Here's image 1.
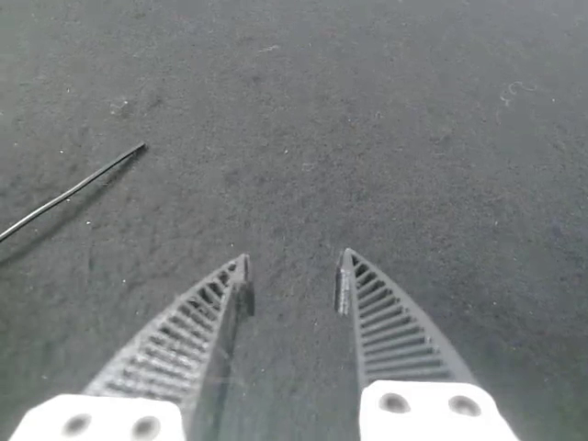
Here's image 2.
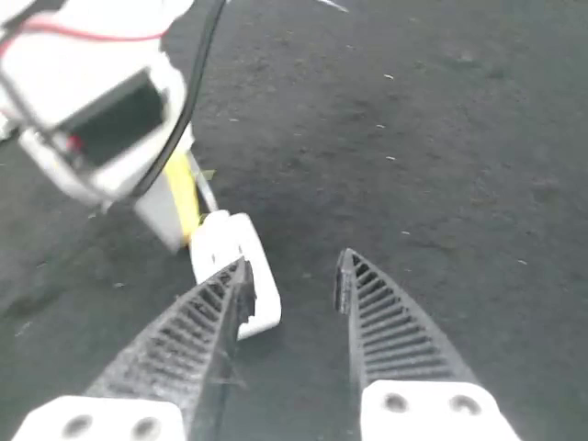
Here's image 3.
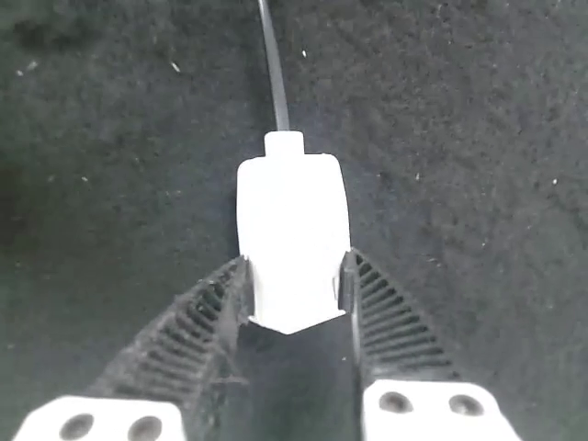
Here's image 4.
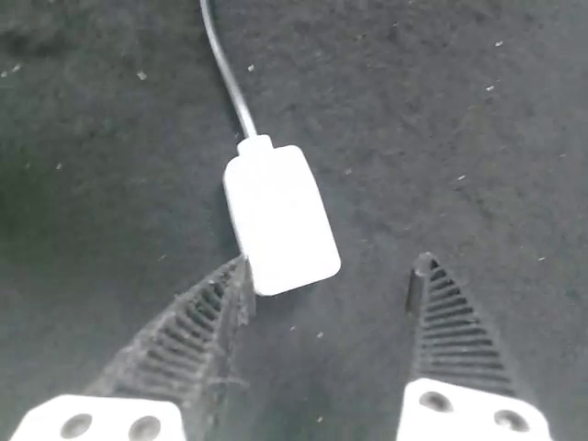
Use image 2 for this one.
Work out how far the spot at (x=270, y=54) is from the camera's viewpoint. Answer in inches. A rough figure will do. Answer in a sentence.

The distance from the camera to the spot at (x=270, y=54) is 10 inches.

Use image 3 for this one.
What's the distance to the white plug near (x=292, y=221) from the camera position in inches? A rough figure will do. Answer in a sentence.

The picture puts the white plug near (x=292, y=221) at a depth of 5 inches.

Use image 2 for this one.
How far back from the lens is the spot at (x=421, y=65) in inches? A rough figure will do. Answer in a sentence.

The depth of the spot at (x=421, y=65) is 10 inches.

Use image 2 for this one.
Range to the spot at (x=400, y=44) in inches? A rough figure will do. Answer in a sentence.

The distance between the camera and the spot at (x=400, y=44) comes out to 11 inches.

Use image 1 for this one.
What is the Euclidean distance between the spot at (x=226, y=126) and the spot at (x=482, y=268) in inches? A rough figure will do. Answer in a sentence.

The estimated distance from the spot at (x=482, y=268) to the spot at (x=226, y=126) is 7 inches.

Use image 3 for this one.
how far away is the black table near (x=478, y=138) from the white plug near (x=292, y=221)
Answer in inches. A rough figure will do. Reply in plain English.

Straight-line distance, the white plug near (x=292, y=221) to the black table near (x=478, y=138): 3 inches.

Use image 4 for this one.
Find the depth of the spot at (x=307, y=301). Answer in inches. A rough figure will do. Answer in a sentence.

Seen from the camera, the spot at (x=307, y=301) lies at a depth of 7 inches.

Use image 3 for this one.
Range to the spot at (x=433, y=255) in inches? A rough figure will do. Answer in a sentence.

From where the picture was taken, the spot at (x=433, y=255) is about 6 inches away.

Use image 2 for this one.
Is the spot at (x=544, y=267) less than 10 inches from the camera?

yes

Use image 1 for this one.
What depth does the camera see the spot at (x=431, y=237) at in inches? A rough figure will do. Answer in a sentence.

As far as I can tell, the spot at (x=431, y=237) is 9 inches from the camera.

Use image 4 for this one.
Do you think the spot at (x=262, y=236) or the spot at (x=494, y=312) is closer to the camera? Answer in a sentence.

Looking at the spot at (x=262, y=236) and the spot at (x=494, y=312), what sits nearer the lens is the spot at (x=262, y=236).

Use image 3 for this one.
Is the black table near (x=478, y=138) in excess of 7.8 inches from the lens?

no

